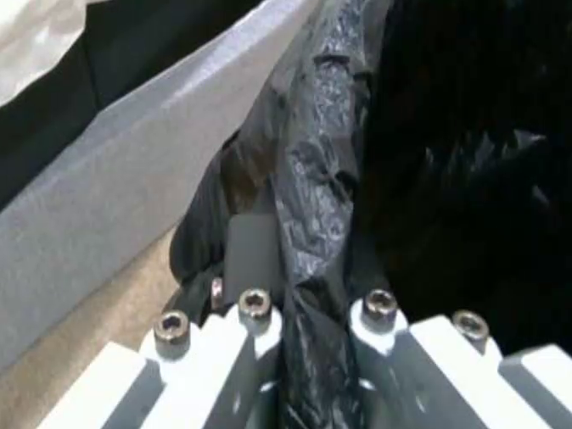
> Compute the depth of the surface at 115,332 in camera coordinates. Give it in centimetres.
Roughly 54.2 cm.
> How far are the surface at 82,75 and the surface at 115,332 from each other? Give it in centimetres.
Roughly 25.5 cm.
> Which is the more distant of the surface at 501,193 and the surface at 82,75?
The surface at 82,75.
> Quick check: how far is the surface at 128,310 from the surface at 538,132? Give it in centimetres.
Roughly 50.9 cm.
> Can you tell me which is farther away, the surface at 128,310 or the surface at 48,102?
The surface at 128,310.
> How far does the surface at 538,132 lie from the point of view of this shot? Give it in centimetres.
Roughly 20.9 cm.
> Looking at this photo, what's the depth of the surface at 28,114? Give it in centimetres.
Roughly 39.5 cm.
